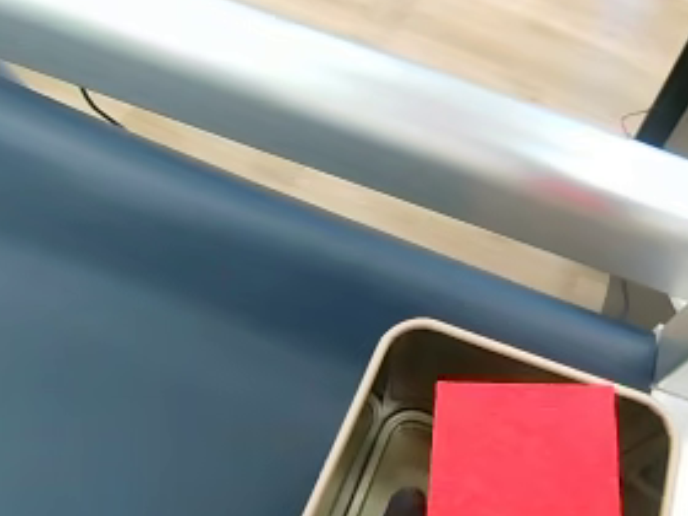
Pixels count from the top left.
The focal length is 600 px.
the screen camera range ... No screen visible.
true distance point (686, 332) to the red cube at (527, 475) ... 0.13 metres.
